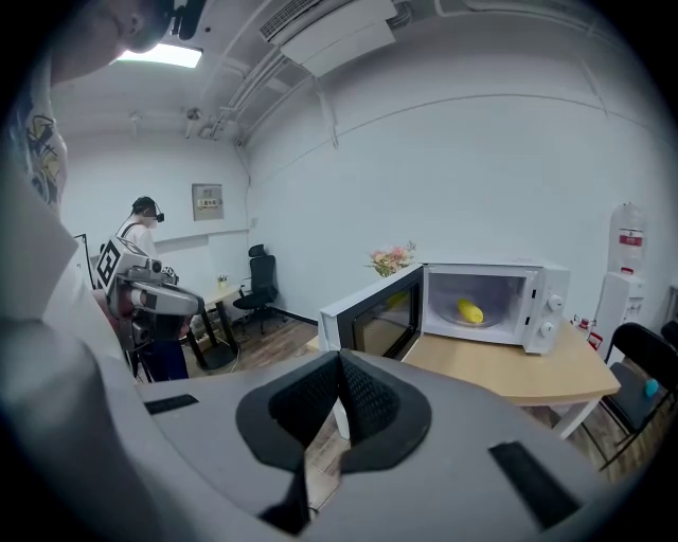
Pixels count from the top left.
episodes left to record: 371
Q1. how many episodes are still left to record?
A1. 371 episodes

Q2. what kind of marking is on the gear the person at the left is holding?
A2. it has a blocky black and white square marker on it.

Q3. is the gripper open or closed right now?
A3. it looks closed, with the tips of its jaws touching.

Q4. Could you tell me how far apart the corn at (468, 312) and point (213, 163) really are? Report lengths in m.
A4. About 3.24m.

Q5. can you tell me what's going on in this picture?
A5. a gripper is in front of a white microwave with its door open and a yellow item inside, while someone in a cap stands across the room near a desk and office chair.

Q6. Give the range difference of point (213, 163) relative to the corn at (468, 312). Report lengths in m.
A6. About 1.39m.

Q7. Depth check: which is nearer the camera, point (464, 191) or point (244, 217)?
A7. Point (464, 191).

